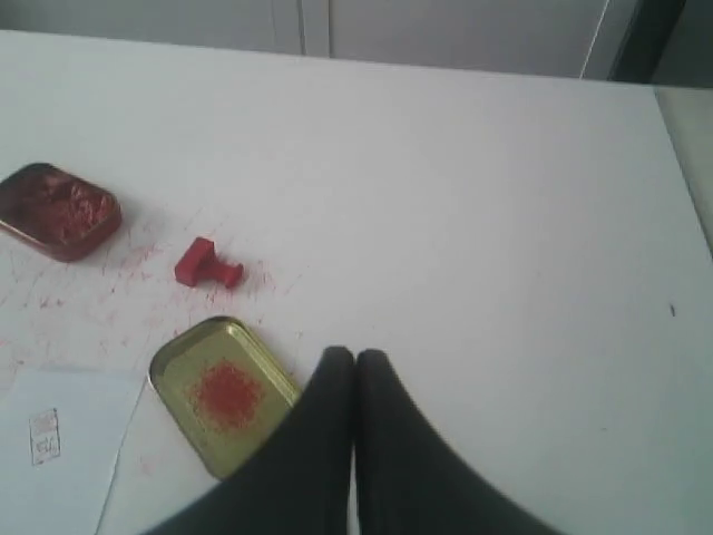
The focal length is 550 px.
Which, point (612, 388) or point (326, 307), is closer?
point (612, 388)

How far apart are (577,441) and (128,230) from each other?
44.1cm

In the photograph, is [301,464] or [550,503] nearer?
[301,464]

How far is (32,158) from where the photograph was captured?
0.62 meters

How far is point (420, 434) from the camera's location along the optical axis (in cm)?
7.8

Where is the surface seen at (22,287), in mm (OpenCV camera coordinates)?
(-305, 39, 509)

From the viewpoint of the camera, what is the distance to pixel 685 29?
0.69 metres

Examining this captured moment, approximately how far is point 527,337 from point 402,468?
41.6cm

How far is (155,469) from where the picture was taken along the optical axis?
401 millimetres

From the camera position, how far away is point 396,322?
471 millimetres

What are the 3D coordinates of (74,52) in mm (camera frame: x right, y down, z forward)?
(-381, -259, 752)

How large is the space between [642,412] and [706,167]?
304 mm

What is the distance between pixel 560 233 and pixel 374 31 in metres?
0.40

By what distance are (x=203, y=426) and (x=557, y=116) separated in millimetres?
502

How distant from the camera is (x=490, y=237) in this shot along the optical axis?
1.728 ft

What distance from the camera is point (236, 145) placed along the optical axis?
623 millimetres

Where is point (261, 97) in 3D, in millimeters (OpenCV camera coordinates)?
(-116, -181, 679)

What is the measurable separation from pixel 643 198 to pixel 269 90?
0.44 meters

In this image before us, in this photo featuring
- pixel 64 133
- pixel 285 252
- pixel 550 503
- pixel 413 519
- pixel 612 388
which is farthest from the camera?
pixel 64 133

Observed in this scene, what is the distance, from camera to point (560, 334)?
0.46 m

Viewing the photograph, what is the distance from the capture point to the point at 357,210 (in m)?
0.56

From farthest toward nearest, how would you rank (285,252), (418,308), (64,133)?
(64,133)
(285,252)
(418,308)

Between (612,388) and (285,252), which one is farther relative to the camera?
(285,252)
